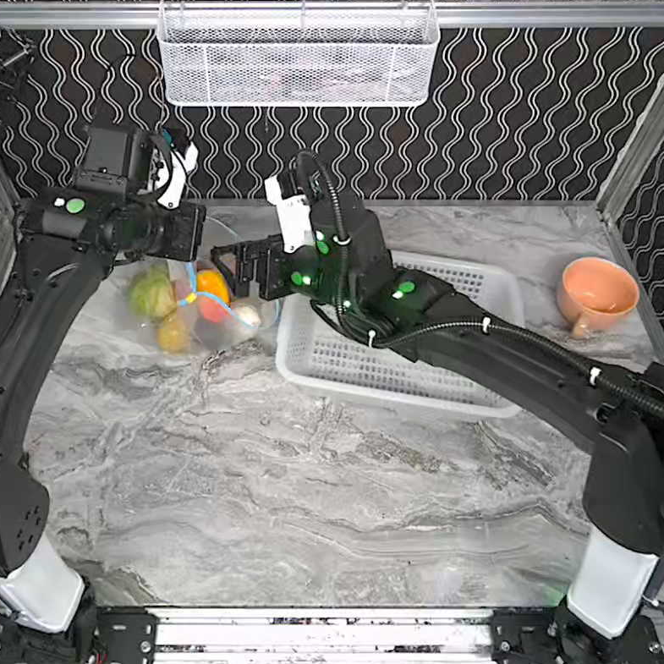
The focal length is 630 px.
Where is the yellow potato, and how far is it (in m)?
(175, 333), 0.964 m
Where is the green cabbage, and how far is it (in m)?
(153, 291), 1.002 m
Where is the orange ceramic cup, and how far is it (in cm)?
(592, 293), 106.5 cm
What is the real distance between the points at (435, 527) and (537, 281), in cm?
48.9
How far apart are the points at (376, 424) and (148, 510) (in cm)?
35.0
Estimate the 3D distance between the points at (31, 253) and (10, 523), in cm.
20.8
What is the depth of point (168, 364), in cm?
101.4
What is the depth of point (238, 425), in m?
0.943
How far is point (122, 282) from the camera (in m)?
1.106
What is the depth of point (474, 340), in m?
0.559
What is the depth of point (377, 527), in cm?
85.4
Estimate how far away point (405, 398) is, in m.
0.845
